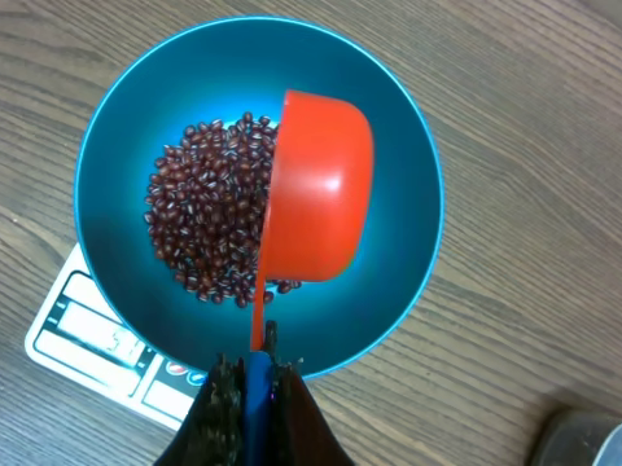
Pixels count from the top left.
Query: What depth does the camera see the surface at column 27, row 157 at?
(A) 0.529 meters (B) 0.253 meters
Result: B
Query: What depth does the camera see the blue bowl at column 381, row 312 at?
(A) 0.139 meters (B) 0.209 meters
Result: B
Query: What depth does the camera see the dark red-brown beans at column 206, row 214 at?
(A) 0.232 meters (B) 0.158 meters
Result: A
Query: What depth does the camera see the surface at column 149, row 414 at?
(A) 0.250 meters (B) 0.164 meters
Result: A
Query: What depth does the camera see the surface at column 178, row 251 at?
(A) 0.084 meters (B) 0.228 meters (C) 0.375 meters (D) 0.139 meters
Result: B
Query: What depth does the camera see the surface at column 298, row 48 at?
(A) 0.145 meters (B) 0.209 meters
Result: B
